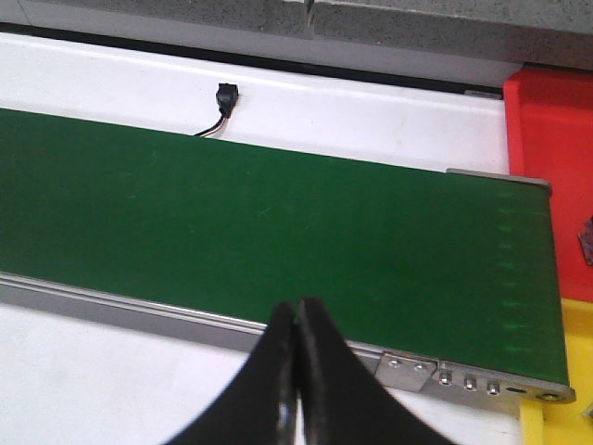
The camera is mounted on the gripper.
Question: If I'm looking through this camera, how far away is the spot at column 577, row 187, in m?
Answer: about 0.429 metres

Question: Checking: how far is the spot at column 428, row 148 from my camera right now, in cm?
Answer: about 46.1 centimetres

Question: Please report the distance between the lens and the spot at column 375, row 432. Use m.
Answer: about 0.063 metres

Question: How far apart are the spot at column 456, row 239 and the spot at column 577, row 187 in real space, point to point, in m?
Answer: about 0.187 metres

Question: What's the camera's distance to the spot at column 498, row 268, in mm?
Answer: about 311 millimetres

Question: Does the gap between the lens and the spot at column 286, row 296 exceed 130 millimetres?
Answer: yes

